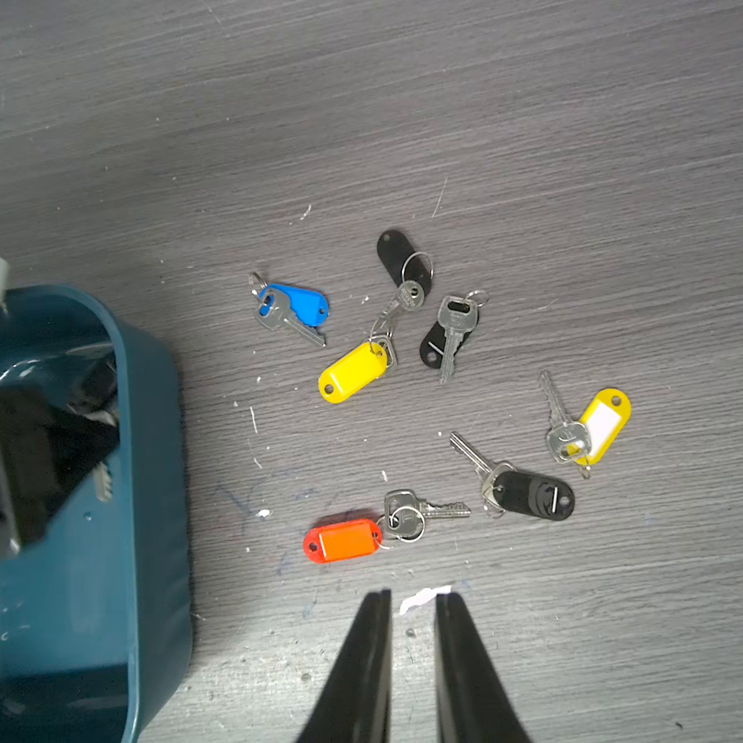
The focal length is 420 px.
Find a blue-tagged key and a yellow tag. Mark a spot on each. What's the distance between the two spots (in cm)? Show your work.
Blue-tagged key: pixel (312, 308), depth ~ 27.9 cm
Yellow tag: pixel (361, 367), depth ~ 26.6 cm
Offset across the image ~ 5.1 cm
Depth offset = 27.9 - 26.6 = 1.3 cm
Total distance = sqrt(offset across the image**2 + depth offset**2) = sqrt(5.1**2 + 1.3**2) = 5.3 cm
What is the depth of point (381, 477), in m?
0.265
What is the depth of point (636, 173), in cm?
27.5
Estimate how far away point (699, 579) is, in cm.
24.3
